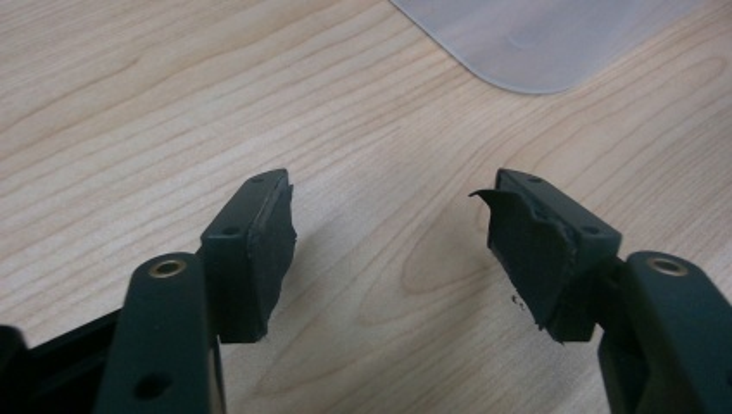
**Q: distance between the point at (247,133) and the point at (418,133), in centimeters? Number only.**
6.1

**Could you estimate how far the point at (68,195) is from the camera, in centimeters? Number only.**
12.3

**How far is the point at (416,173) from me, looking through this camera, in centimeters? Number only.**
12.8

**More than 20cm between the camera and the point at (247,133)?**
no

